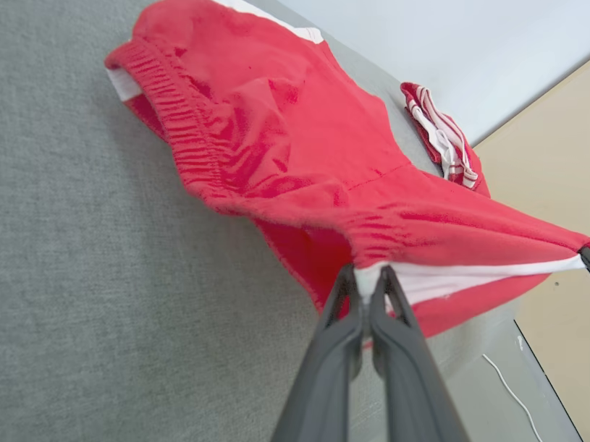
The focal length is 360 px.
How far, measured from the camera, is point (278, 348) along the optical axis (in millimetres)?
184

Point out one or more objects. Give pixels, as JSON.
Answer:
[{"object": "white cable", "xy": [523, 411]}]

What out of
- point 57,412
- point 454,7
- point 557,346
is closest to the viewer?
point 57,412

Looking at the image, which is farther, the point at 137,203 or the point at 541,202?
the point at 541,202

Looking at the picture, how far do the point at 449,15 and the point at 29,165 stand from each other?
0.892 metres

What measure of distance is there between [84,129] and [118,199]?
0.123ft

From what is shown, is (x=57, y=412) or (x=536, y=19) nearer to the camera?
(x=57, y=412)

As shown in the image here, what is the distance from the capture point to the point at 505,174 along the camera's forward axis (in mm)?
1179

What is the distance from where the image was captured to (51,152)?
16.2 centimetres

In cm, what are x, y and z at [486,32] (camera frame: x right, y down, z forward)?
(49.0, -49.1, 84.5)

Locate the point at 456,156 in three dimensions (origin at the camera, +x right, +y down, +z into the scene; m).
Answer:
(0.215, -0.087, 0.450)

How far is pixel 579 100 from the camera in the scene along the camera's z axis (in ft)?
3.255

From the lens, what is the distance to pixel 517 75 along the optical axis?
1043mm

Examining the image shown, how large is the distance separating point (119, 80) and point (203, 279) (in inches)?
4.29

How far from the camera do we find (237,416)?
159 mm

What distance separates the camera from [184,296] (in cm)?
16.6

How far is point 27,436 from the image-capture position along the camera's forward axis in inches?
4.65

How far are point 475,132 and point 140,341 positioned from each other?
1.440 metres
